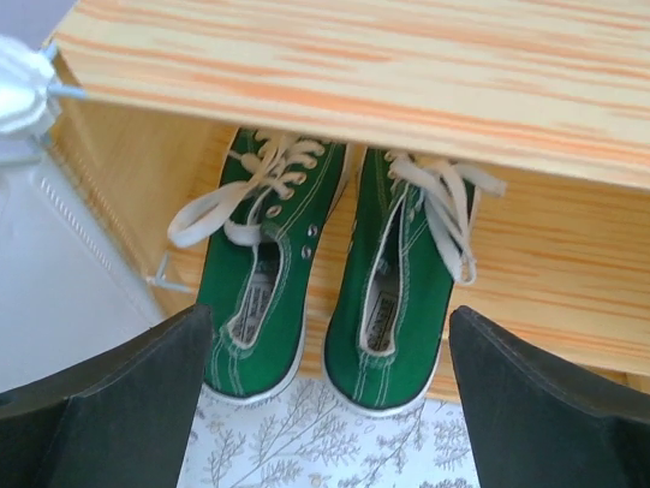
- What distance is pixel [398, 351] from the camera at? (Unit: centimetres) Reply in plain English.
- Somewhere near 22.8 centimetres.
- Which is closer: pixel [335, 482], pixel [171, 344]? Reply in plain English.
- Pixel [171, 344], it seems.
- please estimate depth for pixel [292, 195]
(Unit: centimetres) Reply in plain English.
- That's 28.4 centimetres.
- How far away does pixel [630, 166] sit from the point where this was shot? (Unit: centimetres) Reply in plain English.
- About 15.8 centimetres.
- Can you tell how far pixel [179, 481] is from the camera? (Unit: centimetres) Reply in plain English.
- That's 38.5 centimetres.
